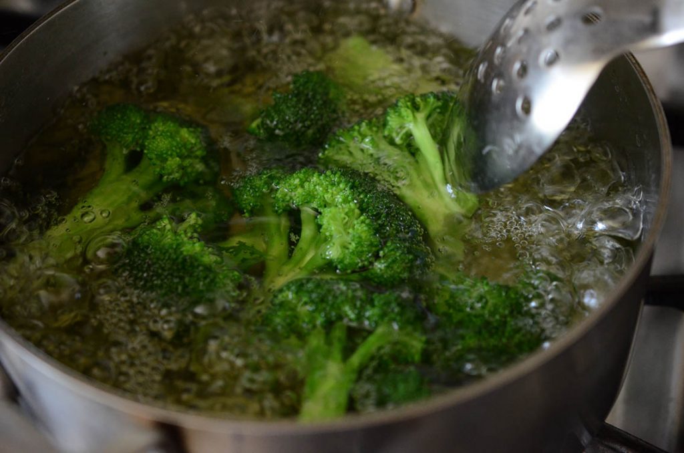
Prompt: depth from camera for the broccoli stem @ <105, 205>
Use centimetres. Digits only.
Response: 34.5

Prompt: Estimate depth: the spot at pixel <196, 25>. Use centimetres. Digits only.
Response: 40.3

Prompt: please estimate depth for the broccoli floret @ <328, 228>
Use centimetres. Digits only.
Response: 32.9

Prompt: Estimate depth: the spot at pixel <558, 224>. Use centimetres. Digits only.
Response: 34.3

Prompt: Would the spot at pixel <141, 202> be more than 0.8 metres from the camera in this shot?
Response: no

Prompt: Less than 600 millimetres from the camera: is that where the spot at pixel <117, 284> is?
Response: yes

